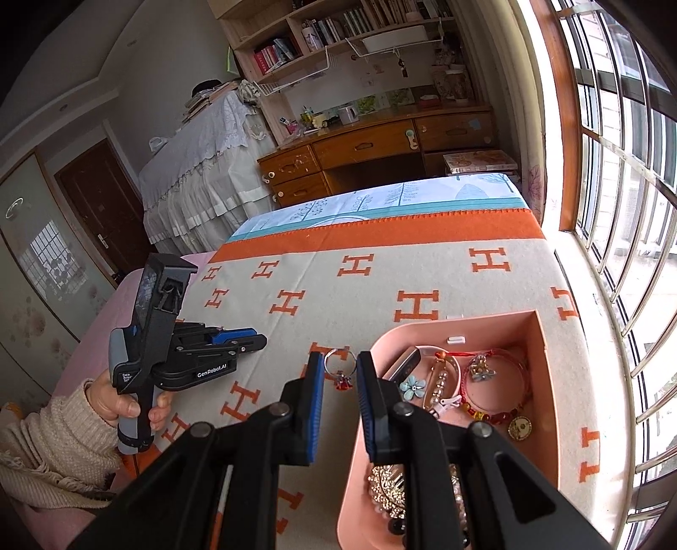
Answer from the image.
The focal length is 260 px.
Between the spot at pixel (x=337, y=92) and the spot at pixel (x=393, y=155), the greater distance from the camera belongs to the spot at pixel (x=337, y=92).
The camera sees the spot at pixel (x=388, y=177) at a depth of one hundred nineteen centimetres.
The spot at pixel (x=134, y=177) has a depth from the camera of two hundred twenty centimetres.
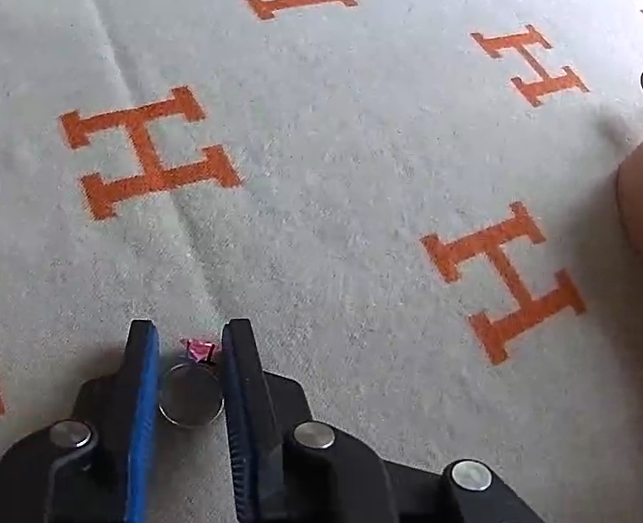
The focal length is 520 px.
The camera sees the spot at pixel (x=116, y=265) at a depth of thirteen centimetres.
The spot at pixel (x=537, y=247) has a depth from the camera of sixteen centimetres.
